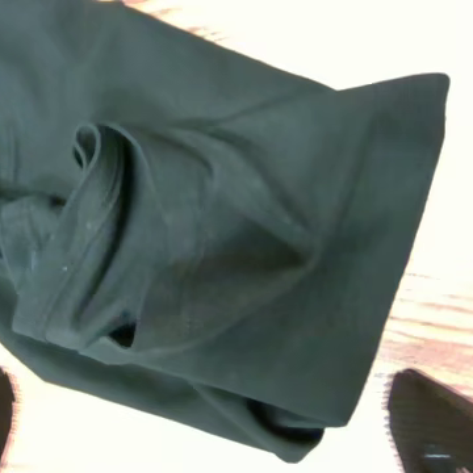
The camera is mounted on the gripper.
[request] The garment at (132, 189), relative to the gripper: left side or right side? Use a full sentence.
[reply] The garment at (132, 189) lies to the gripper's left.
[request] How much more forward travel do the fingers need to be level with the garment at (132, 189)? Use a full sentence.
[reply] The garment at (132, 189) lies ahead of the gripper tips, along the gripper axis, by 0.131 m.
